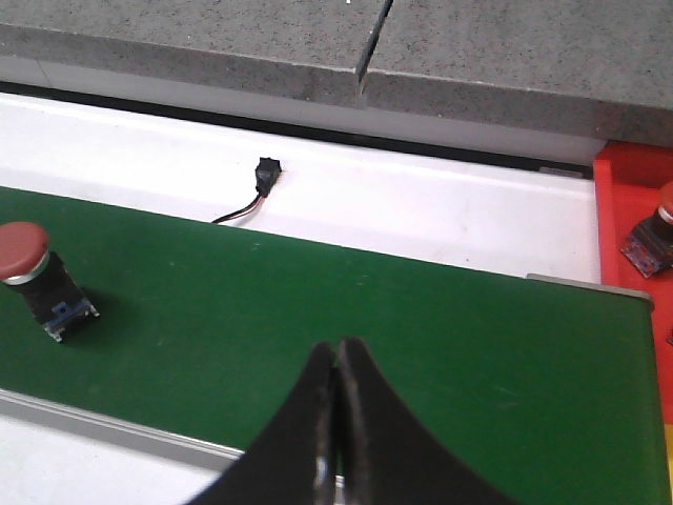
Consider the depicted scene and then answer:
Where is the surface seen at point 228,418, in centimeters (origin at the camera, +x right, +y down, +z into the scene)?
(-5.9, 10.1, 29.5)

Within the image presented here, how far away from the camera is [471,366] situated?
0.307 metres

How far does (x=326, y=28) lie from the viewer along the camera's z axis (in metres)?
0.480

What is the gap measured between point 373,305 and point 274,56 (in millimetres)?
252

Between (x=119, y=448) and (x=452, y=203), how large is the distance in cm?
32.9

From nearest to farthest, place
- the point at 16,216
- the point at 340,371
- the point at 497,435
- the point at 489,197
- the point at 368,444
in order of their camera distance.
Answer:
1. the point at 368,444
2. the point at 340,371
3. the point at 497,435
4. the point at 16,216
5. the point at 489,197

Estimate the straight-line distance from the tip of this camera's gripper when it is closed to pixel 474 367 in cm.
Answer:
21.0

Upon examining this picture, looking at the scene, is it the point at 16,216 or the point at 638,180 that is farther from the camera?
the point at 638,180

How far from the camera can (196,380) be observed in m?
0.309

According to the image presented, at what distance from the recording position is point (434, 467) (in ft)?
0.218

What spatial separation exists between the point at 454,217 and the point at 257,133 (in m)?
0.223

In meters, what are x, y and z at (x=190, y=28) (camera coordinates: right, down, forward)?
(-0.134, -0.199, 0.490)

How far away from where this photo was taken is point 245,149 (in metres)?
0.526

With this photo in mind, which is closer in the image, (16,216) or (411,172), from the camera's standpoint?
(16,216)

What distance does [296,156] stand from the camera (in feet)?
1.697

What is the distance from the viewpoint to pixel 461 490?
6.1cm

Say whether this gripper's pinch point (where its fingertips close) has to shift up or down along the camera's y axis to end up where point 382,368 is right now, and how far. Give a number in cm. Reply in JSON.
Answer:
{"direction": "down", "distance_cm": 4.4}

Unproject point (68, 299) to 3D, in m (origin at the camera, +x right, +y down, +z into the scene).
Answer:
(-0.156, 0.035, 0.308)

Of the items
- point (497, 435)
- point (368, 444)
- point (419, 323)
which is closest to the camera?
point (368, 444)

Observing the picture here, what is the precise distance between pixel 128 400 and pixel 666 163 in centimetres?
45.2

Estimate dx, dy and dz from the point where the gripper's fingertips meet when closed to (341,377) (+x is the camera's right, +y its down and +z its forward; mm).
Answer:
(-2, -7, -23)

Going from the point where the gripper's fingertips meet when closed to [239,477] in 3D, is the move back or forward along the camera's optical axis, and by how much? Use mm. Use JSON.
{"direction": "back", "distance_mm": 51}

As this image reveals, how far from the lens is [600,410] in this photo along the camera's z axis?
0.950ft

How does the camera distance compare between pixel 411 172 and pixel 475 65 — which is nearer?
pixel 475 65

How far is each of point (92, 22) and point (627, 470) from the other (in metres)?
0.559

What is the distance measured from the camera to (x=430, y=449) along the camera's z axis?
0.071 m

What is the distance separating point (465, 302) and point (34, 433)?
30.9 centimetres
